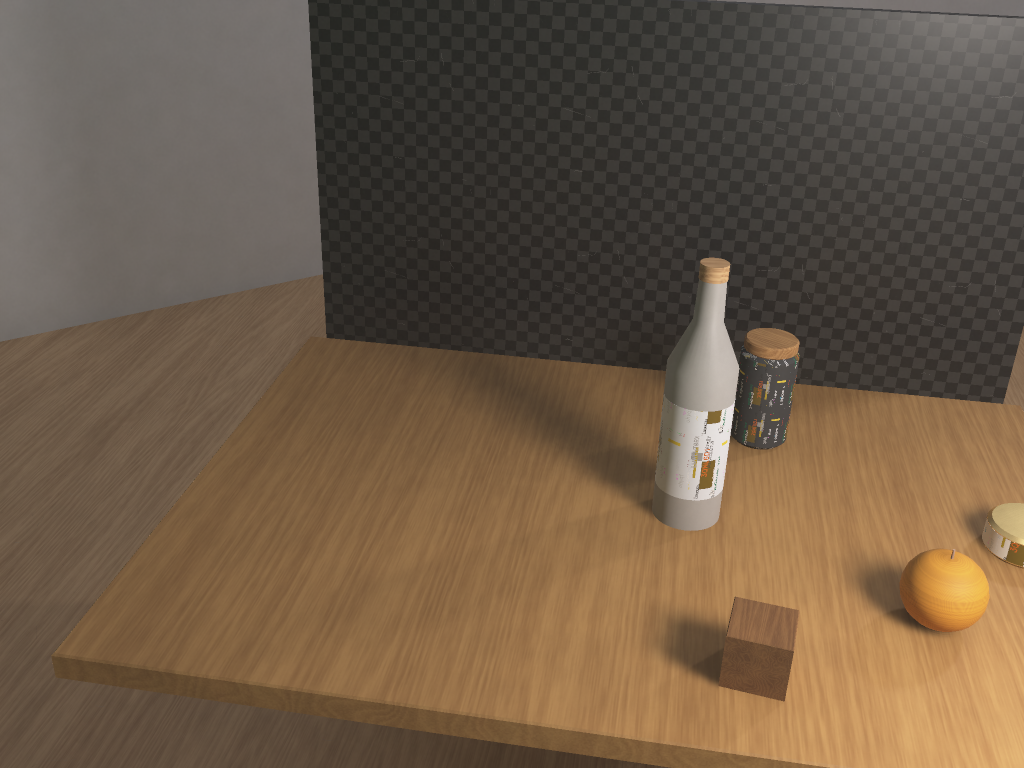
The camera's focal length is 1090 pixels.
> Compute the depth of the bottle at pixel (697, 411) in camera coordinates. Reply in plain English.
It's roughly 113.6 cm from the lens.
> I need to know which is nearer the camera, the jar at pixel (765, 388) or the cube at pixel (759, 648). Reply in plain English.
The cube is nearer the lens.
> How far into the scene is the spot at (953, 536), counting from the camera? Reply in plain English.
120.8 cm, roughly.
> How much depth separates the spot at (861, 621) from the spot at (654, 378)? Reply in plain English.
About 46.6 cm.
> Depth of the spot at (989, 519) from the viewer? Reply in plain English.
118.2 cm.
